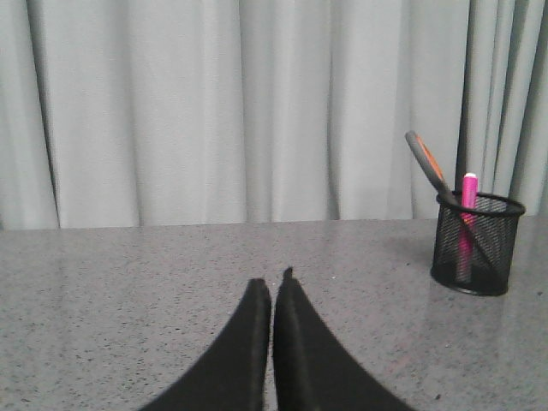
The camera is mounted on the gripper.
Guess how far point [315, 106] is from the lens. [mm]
The camera is 630 millimeters from point [315, 106].

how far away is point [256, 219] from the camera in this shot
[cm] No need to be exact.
Depth: 67 centimeters.

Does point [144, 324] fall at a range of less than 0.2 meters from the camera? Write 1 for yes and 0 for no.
0

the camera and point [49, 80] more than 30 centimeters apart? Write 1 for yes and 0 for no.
1

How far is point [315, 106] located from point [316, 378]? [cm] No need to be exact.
About 58 centimeters.

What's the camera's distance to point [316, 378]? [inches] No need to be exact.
It's about 3 inches away.

